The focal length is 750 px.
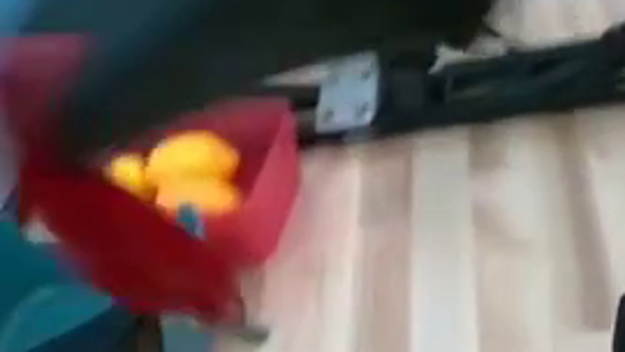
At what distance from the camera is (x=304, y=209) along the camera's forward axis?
1.989 feet

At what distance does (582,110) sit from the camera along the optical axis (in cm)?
60.4

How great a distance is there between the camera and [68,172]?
0.087 meters

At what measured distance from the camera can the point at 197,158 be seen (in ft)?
1.995

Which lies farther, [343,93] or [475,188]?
[343,93]

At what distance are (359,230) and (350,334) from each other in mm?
95

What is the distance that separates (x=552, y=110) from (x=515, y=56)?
0.063 m

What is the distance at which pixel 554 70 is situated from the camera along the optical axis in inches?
24.18

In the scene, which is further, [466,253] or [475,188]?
[475,188]

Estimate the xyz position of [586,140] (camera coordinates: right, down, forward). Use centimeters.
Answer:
(21.2, -2.7, 57.7)

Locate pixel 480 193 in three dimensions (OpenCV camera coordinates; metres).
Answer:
(0.127, 0.014, 0.566)

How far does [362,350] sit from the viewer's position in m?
0.488

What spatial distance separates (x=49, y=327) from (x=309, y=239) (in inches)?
8.33

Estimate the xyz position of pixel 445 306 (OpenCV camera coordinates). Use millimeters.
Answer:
(89, 88, 497)

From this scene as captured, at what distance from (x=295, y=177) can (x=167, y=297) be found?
0.514 m

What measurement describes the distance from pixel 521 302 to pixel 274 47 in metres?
0.417

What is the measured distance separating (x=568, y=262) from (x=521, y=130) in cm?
14.4

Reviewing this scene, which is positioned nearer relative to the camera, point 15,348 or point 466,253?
point 466,253

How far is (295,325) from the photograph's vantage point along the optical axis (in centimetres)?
52.0

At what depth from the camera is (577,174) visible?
55.2cm

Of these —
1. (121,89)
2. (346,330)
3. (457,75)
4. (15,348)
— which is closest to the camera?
(121,89)

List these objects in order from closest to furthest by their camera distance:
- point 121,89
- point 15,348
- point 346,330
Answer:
point 121,89
point 346,330
point 15,348

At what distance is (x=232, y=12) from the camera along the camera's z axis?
0.090 m
